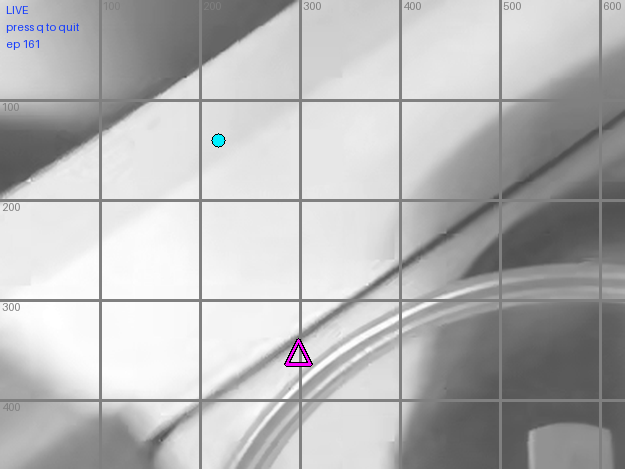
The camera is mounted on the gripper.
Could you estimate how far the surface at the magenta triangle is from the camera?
39.7 centimeters.
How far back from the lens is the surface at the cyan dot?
30.0 centimeters.
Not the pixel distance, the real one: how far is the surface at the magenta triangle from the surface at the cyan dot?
12.6 centimeters.
